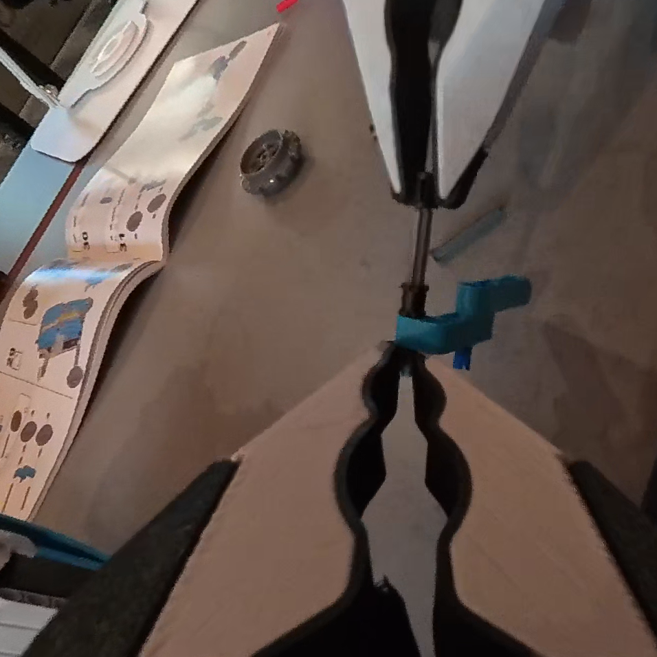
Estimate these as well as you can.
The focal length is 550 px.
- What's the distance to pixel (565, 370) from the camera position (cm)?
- approximately 16.4 cm
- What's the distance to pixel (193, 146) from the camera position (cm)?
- approximately 38.9 cm
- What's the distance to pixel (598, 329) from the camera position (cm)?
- approximately 16.4 cm
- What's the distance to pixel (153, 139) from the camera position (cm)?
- approximately 44.0 cm
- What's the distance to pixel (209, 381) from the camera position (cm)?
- approximately 27.6 cm
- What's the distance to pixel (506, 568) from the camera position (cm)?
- approximately 6.9 cm
